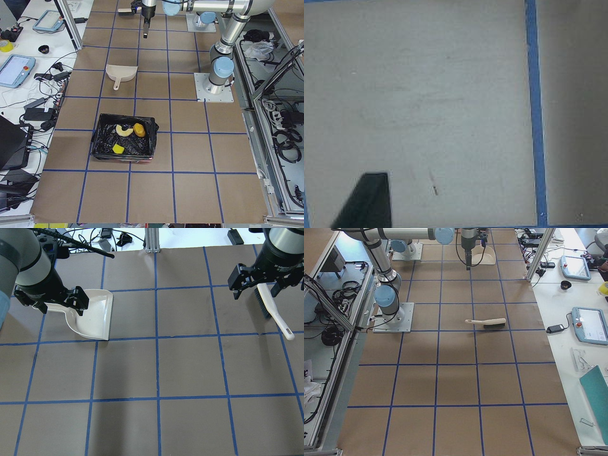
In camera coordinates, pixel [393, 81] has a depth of 479 mm.
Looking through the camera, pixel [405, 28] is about 468 mm away.
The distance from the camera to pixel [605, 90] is 450 mm.
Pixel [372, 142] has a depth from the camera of 492 mm.
